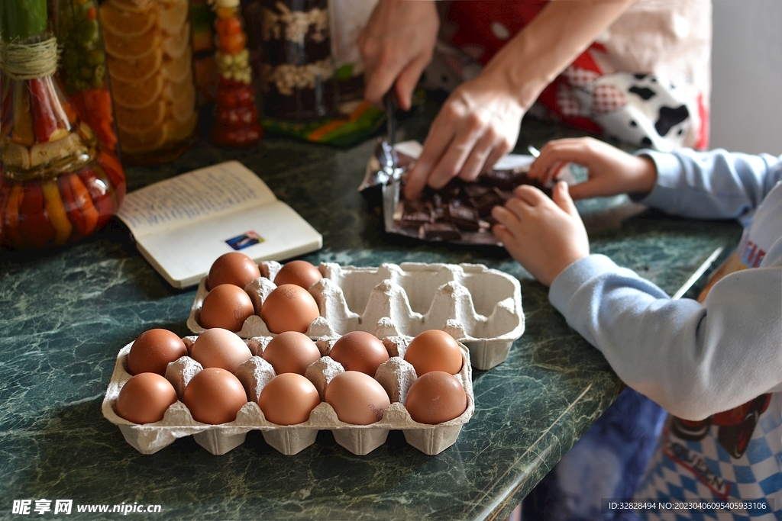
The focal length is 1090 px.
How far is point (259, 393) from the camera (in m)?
0.71
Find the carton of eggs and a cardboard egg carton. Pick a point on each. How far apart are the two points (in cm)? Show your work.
Carton of eggs: pixel (299, 393), depth ≈ 70.1 cm
Cardboard egg carton: pixel (305, 429), depth ≈ 70.7 cm
Gap across the image ≈ 2.4 cm
Depth gap = 70.7 - 70.1 = 0.6 cm
Total distance = √(gap across the image² + depth gap²) = √(2.4² + 0.6²) = 2.5 cm
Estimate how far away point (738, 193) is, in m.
0.98
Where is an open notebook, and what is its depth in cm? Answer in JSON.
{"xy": [213, 222], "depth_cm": 97.2}
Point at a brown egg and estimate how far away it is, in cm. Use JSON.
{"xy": [357, 397], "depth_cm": 69.9}
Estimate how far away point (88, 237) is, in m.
0.96
